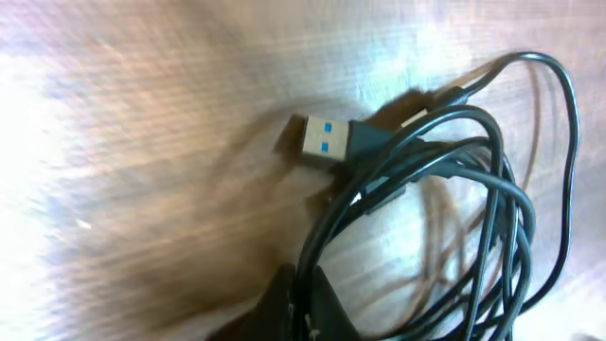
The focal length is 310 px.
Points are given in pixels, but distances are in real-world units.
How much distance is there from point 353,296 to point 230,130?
0.078 meters

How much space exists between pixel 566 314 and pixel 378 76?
238mm

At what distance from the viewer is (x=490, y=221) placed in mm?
127

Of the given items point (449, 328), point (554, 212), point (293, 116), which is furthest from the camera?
point (554, 212)

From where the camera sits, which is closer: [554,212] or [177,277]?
[177,277]

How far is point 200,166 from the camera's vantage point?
81mm

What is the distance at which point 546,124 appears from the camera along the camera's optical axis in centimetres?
15.4

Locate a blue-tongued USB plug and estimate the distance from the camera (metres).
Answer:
(327,140), 0.089 metres

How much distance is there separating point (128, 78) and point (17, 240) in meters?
0.043

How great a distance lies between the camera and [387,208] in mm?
115

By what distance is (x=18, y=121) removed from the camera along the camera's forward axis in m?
0.063

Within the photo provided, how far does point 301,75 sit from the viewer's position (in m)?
0.089

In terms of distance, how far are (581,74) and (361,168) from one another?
0.508ft

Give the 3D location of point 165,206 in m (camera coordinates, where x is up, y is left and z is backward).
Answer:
(-0.009, 0.036, -0.079)

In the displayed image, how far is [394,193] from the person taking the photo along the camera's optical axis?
0.324ft

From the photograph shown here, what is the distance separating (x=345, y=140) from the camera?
9.0 centimetres

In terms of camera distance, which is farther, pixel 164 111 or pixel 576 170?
pixel 576 170

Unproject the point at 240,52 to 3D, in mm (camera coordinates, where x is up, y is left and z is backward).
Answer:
(31, 17, -80)
